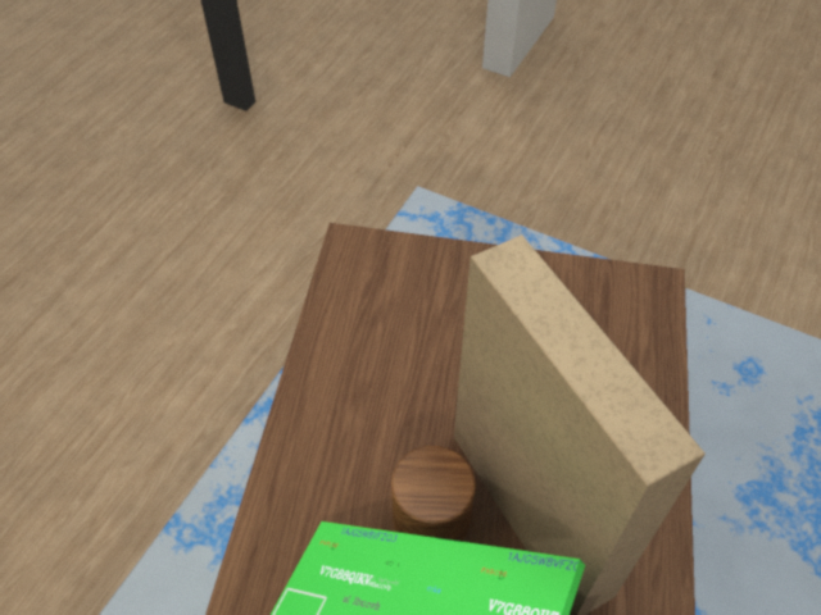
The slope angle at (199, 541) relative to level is 0°.
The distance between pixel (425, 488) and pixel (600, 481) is 7 in.
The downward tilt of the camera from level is 53°.
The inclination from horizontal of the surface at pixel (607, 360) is 0°.
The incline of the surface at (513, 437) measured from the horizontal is 90°.
